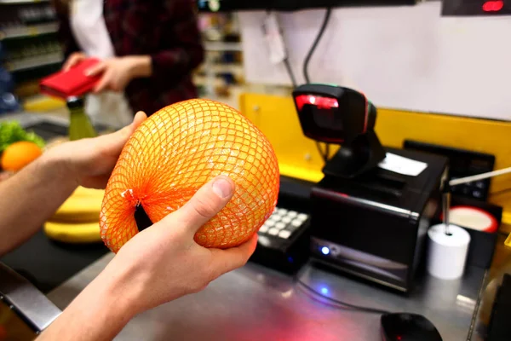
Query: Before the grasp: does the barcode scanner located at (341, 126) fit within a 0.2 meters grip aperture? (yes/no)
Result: Yes
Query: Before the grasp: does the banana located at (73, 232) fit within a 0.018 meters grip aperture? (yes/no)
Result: No
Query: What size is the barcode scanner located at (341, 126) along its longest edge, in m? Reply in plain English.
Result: Roughly 0.143 meters.
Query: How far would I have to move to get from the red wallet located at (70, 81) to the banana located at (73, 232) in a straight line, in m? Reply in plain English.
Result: About 0.408 meters apart.
